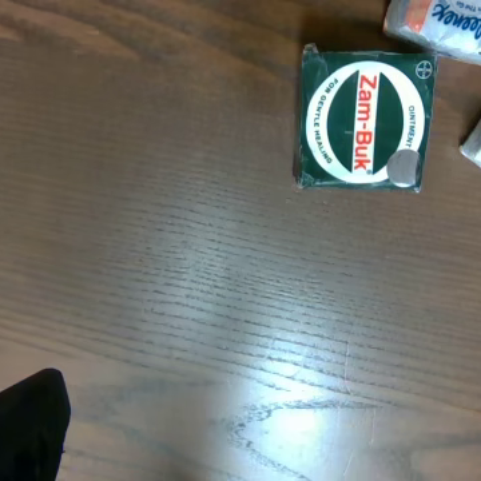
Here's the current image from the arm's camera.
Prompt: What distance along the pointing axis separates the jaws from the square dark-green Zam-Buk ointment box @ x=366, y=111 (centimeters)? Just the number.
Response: 13.6

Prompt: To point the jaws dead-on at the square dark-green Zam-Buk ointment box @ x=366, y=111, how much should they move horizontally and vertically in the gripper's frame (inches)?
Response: right by 1.7; up by 1.5

